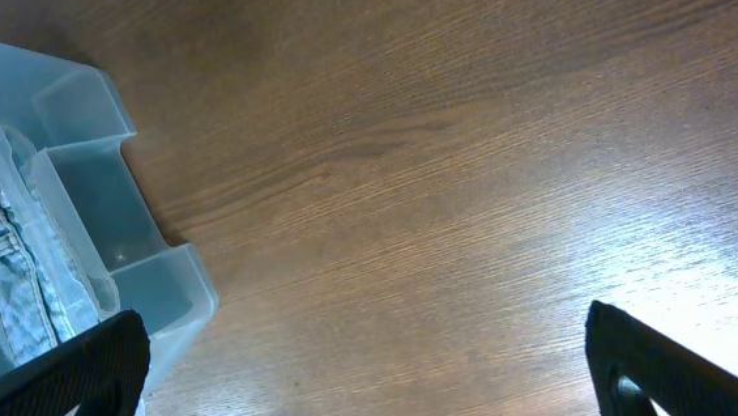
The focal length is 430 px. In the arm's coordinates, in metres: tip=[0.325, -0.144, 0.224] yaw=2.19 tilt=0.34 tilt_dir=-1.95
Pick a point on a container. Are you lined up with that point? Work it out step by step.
Container: pixel (5, 86)
Going straight down, the gripper lands at: (408, 181)
Offset right in the image ≈ -0.285 m
Offset up in the image ≈ 0.068 m
Image right, in the arm's axes = (cos(yaw), sin(yaw)) = (cos(2.19), sin(2.19)) = (-0.580, 0.814)
Image up, in the arm's axes = (-sin(yaw), cos(yaw)) = (-0.814, -0.580)
Move = offset right · image right + offset up · image up = -0.285 · (-0.580, 0.814) + 0.068 · (-0.814, -0.580) = (0.110, -0.271) m
Goal = tip + move = (0.325, -0.144) + (0.110, -0.271) = (0.435, -0.415) m
Length of the move = √(0.110² + (-0.271)²) = 0.292 m
Lined up (within 0.02 m)? 0.292 ≥ 0.02, so no
